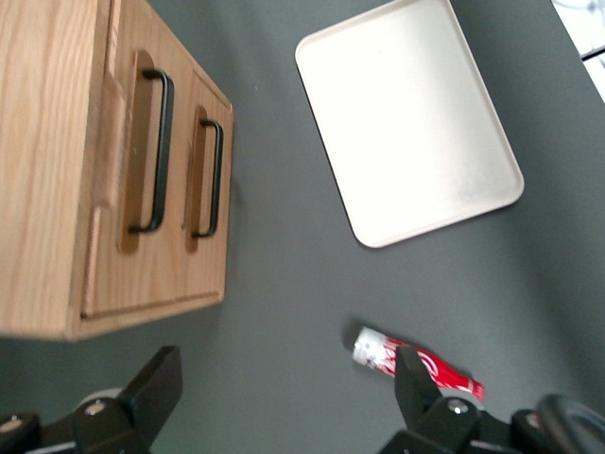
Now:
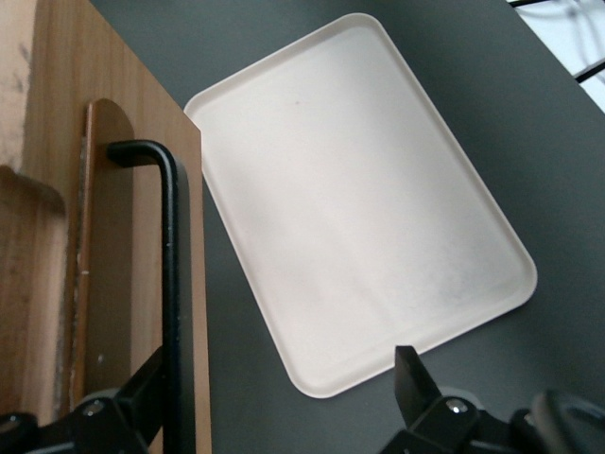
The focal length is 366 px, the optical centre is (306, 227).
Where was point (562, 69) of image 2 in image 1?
[574, 48]
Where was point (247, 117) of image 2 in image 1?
[341, 58]
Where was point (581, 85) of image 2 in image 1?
[584, 63]
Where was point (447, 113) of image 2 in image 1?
[485, 71]
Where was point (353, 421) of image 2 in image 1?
[389, 264]
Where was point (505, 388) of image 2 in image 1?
[489, 254]
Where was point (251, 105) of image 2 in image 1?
[346, 49]
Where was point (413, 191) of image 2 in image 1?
[451, 123]
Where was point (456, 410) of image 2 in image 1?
on the gripper
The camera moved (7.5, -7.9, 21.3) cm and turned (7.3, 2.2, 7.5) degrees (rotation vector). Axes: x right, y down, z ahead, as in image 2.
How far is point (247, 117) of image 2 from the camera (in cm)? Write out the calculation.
In image 1: (341, 58)
Lens distortion: small
Without the rotation = (341, 58) rotated by (-7.3, -2.2, -7.5) degrees = (307, 110)
Parallax in x = 307 − 247 = 60 px
Pixels from centre = 307 − 306 = 1 px
Depth = (focal length × move right − pixels from centre × move ahead) ÷ parallax = (366 × 7.5 − 1 × 21.3) ÷ 60 = (2745 − 21.3) ÷ 60 = 2723.7 ÷ 60 = 45.4 cm
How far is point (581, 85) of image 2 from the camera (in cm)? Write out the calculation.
In image 1: (584, 63)
Lens distortion: small
Without the rotation = (584, 63) rotated by (-7.3, -2.2, -7.5) degrees = (530, 89)
Parallax in x = 530 − 581 = -51 px
Pixels from centre = 530 − 306 = 224 px
Depth = (focal length × move right − pixels from centre × move ahead) ÷ parallax = (366 × 7.5 − 224 × 21.3) ÷ (-51) = (2745 − 4771.2) ÷ (-51) = -2026.2 ÷ (-51) = 39.7 cm
